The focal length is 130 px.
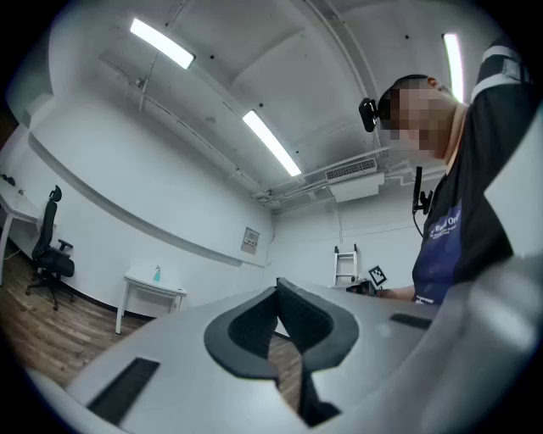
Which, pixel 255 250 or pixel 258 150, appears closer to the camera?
pixel 258 150

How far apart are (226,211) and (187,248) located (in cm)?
103.7

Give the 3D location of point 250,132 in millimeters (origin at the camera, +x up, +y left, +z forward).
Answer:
(1486, 413, 2046)

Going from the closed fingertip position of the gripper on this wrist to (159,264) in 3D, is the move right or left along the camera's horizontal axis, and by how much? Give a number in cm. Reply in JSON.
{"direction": "left", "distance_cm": 177.9}

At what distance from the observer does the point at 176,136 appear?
74.27 inches

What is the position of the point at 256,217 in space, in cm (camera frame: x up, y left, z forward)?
(-5.5, 43.6, 323.4)

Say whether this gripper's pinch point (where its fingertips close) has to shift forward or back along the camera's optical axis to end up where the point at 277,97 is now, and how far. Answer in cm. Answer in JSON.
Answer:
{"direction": "forward", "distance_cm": 143.7}

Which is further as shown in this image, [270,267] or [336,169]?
[270,267]

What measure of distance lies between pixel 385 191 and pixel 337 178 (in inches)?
48.78

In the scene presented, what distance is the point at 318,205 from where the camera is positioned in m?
3.075

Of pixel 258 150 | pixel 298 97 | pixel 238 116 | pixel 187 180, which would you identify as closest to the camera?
pixel 298 97

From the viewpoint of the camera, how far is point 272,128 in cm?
201.6

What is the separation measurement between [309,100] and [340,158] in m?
1.266

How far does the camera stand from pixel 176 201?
180.5 cm

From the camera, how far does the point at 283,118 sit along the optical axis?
183.7 cm

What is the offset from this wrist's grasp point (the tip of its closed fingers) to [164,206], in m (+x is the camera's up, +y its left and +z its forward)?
(0.192, 1.720, 1.532)

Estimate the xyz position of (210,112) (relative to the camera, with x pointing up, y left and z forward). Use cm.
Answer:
(176.8, 107.7, 171.1)

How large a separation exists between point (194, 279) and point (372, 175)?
3569 mm

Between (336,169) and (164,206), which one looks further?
(336,169)

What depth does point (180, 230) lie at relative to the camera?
178.8 centimetres

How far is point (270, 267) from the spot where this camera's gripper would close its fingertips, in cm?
314.8

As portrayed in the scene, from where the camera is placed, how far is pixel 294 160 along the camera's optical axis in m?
1.877

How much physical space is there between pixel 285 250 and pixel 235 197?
1.707 metres

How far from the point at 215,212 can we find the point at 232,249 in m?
0.818

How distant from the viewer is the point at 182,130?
1821 mm

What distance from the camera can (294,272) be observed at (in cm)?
257.5

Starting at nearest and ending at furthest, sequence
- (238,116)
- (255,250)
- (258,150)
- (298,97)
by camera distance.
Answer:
(298,97)
(238,116)
(258,150)
(255,250)
